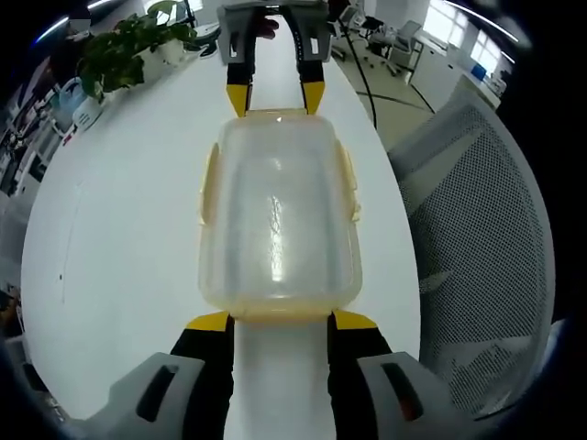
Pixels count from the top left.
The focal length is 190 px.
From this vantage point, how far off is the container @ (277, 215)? 16.8 cm
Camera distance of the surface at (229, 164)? 17.3 cm
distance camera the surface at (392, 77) 181.3 cm
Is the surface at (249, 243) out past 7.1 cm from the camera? yes
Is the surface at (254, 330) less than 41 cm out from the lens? yes
